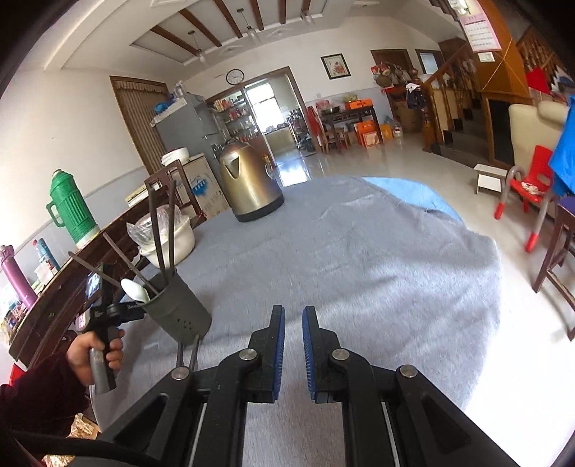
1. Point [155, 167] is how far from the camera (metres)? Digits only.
2.26
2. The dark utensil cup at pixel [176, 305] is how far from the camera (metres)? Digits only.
0.27
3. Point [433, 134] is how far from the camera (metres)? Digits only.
2.20
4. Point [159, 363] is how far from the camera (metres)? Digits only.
0.28
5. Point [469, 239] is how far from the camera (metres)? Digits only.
0.25
